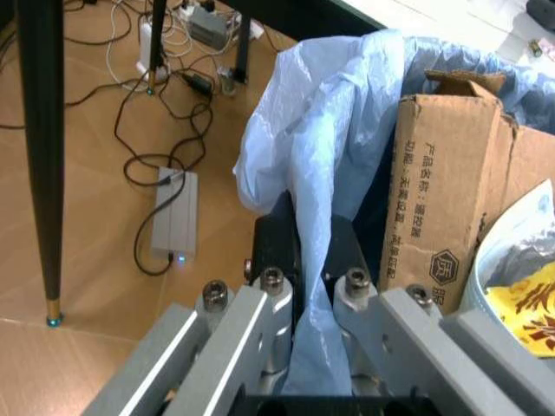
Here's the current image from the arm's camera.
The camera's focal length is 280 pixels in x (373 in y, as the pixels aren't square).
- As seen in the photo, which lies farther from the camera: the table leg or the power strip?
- The power strip.
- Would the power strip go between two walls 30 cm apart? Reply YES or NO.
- YES.
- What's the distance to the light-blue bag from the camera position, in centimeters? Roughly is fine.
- 11 cm.
